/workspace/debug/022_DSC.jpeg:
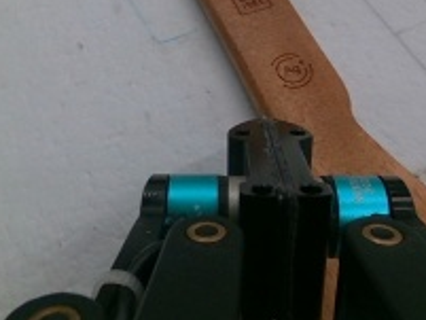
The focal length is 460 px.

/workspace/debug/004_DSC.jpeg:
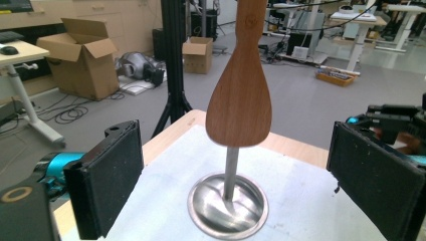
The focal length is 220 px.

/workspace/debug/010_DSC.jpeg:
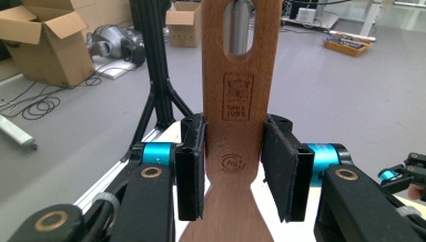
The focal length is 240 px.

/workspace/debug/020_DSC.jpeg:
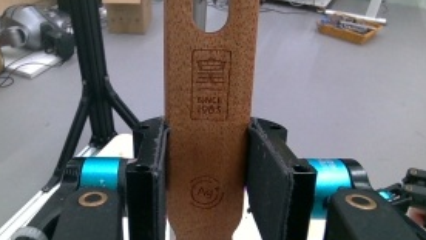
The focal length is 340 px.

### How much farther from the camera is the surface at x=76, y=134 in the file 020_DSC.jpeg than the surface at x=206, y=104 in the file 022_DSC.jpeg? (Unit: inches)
45.5 inches

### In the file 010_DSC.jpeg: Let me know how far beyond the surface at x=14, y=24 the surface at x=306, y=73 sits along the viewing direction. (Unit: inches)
23.7 inches

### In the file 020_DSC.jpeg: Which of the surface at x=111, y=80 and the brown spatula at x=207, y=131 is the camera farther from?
the surface at x=111, y=80

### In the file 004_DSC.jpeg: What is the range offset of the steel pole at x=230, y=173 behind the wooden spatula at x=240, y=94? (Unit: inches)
5.1 inches

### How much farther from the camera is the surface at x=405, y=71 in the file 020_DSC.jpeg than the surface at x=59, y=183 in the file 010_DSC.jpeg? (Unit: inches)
45.8 inches

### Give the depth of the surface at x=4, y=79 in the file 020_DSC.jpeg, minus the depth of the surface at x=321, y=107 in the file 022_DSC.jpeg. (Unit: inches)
70.2 inches

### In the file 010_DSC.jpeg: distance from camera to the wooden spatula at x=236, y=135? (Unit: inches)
3.9 inches

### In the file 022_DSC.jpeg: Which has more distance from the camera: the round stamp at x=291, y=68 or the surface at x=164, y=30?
the surface at x=164, y=30

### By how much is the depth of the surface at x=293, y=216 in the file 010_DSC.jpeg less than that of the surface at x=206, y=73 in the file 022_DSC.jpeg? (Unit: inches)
2.3 inches

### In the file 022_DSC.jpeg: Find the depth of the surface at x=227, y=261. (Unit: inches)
2.6 inches

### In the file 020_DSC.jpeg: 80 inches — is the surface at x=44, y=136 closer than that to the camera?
yes

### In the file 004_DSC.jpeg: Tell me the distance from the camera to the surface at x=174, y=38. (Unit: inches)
47.1 inches

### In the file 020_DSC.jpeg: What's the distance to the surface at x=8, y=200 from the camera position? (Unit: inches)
47.6 inches

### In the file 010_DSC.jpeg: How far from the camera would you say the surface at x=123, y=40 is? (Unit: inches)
84.4 inches

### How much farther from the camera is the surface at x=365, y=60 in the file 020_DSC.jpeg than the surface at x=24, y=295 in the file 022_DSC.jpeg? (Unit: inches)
92.8 inches

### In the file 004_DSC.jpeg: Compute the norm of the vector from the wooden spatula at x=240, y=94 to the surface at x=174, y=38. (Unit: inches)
42.7 inches

